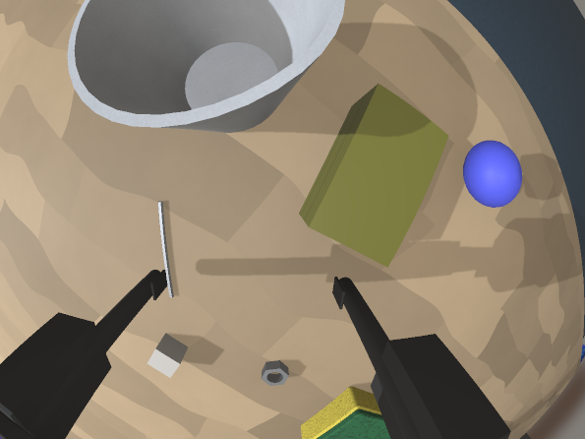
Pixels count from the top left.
gap fingertips the nut = 8 centimetres.
gripper move toward the block at (375, 175) = Right 5 centimetres, up 5 centimetres, back 2 centimetres.
gap fingertips the cup = 12 centimetres.
the cube at (167, 355) lateral side relative to the gripper = Left.
